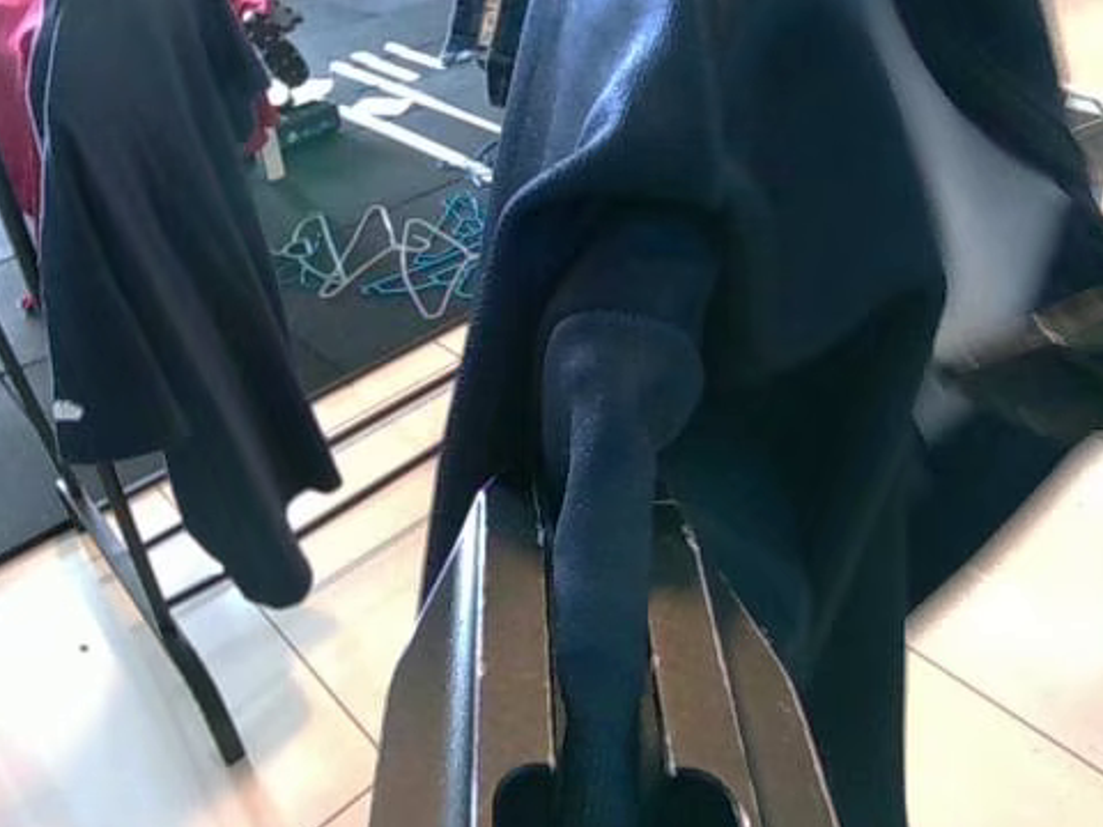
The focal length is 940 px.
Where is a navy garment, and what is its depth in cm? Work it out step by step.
Position in the image: (166, 322)
Endpoints: (45, 279), (263, 240)
Span in pixels = √((263 − 45)² + (279 − 240)²) = 221 px
True span ≈ 18.6 cm
Depth = focal length × true span ÷ span in pixels = 940 × 18.6 ÷ 221 = 79.1 cm
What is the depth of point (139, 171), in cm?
78.0
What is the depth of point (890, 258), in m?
0.11
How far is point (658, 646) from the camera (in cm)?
7.1
